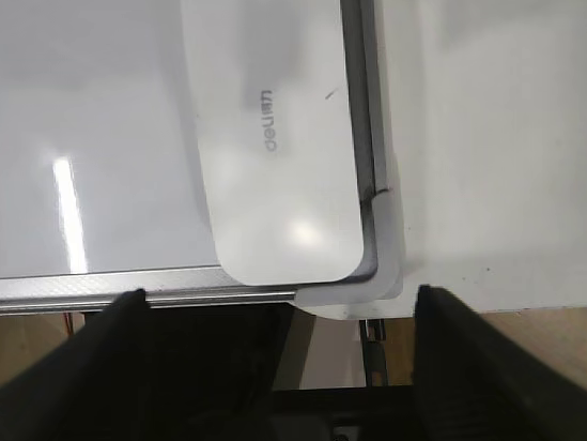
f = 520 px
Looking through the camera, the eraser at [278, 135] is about 20 cm away.
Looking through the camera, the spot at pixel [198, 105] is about 20 cm away.
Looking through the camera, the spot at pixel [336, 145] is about 19 cm away.
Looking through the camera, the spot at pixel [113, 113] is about 24 cm away.
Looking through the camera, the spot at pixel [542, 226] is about 23 cm away.
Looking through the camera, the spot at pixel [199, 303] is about 24 cm away.
